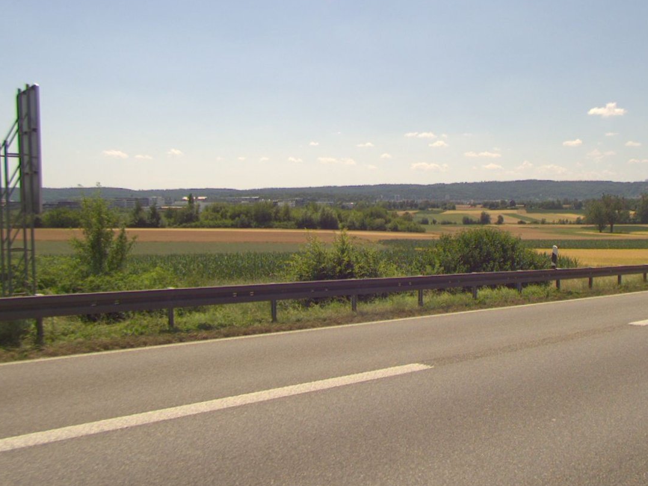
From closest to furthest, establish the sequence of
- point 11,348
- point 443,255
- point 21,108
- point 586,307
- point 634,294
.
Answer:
point 11,348
point 21,108
point 586,307
point 634,294
point 443,255

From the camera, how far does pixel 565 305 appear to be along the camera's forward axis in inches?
546

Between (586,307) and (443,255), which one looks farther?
(443,255)

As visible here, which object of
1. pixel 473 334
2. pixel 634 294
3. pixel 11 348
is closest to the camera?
pixel 11 348

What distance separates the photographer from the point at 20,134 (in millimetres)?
10401

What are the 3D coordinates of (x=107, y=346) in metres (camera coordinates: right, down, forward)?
(-3.06, 1.41, 8.72)

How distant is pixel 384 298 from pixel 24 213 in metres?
8.45

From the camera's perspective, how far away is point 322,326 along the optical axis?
10461 millimetres

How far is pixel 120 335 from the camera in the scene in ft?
29.5

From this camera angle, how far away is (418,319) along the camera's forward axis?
1156 cm

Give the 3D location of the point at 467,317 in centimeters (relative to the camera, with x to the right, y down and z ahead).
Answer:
(288, 144, 1178)

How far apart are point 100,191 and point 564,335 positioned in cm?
1023

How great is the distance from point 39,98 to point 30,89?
0.48 m

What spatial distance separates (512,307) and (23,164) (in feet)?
33.4

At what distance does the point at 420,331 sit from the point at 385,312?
7.25 ft

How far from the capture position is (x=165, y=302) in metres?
9.66

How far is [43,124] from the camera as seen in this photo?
9817 millimetres

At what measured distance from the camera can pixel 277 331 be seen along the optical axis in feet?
33.2

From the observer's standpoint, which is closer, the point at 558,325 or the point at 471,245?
the point at 558,325

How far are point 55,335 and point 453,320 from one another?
264 inches

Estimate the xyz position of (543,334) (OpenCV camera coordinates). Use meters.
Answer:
(3.56, 1.42, 9.48)

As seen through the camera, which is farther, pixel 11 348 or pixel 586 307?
pixel 586 307

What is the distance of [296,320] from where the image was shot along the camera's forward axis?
10.8m
